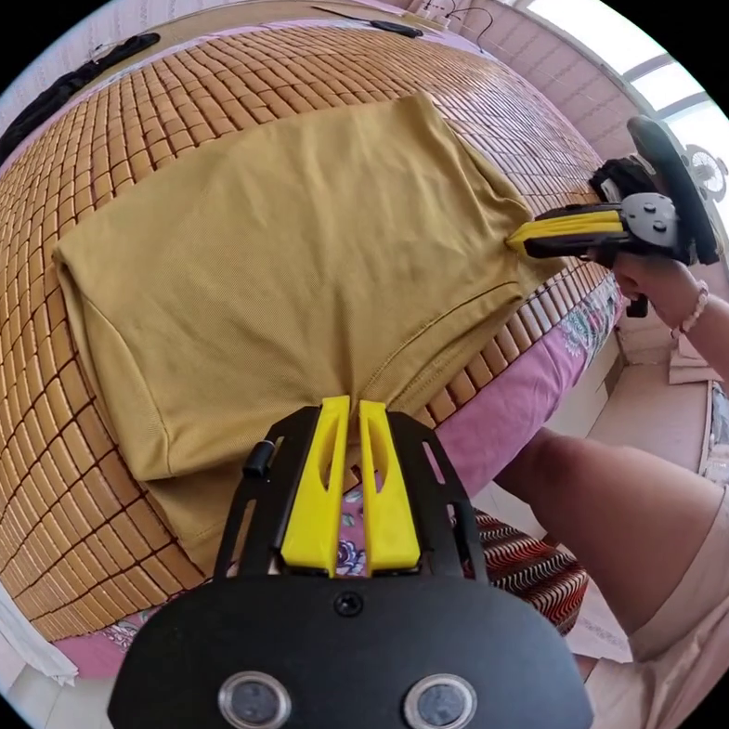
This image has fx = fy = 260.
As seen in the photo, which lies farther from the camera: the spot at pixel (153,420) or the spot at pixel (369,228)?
The spot at pixel (369,228).
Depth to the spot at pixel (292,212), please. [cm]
20.3 cm.
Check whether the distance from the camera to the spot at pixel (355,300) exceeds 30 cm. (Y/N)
N.
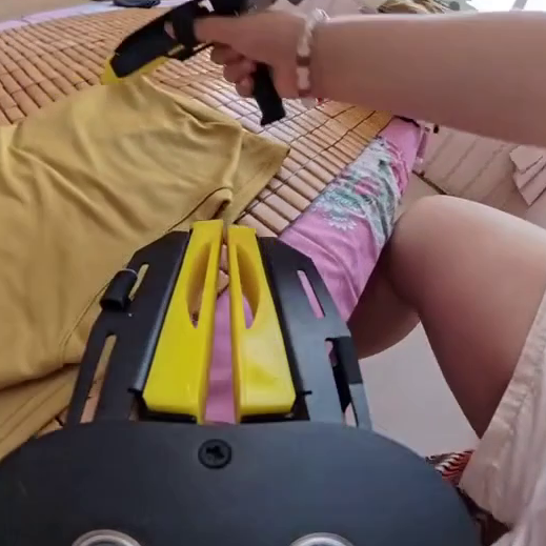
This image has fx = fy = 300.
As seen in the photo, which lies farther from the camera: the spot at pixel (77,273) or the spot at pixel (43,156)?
The spot at pixel (43,156).
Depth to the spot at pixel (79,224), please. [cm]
23.1 cm.
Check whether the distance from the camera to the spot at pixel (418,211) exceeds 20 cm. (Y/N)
Y.
